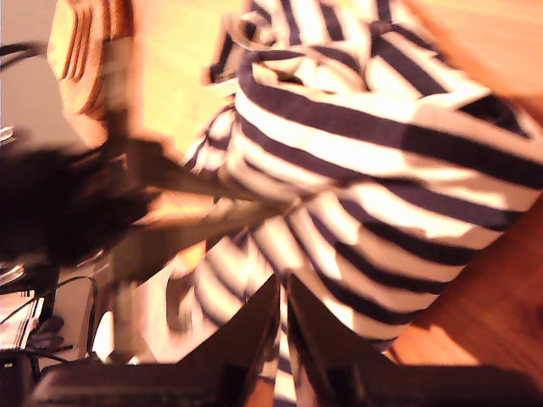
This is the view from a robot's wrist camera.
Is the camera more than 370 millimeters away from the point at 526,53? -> no
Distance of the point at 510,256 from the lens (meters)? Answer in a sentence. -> The estimated depth of the point at 510,256 from the camera is 0.171 meters.
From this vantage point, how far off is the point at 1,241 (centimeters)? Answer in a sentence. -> From the lens, the point at 1,241 is about 16.7 centimeters away.
